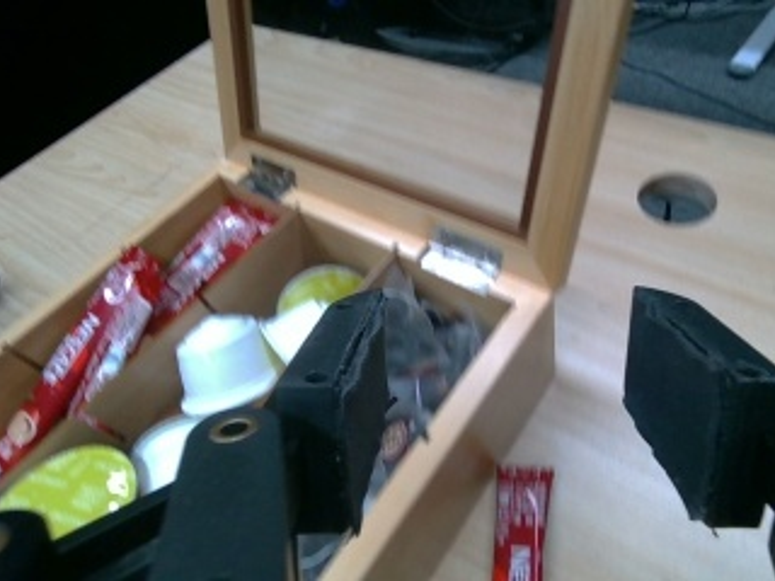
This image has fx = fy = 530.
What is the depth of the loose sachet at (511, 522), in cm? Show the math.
Actual size: about 2.2 cm
Endpoints: (494, 522), (545, 524)
Apparent size = sqrt((545 - 494)^2 + (524 - 522)^2) = 51 px
Depth = focal length * actual size / apparent size = 530 * 2.2 / 51 = 22.9 cm
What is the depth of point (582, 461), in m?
0.253
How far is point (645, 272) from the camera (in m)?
0.314
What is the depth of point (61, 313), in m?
0.267
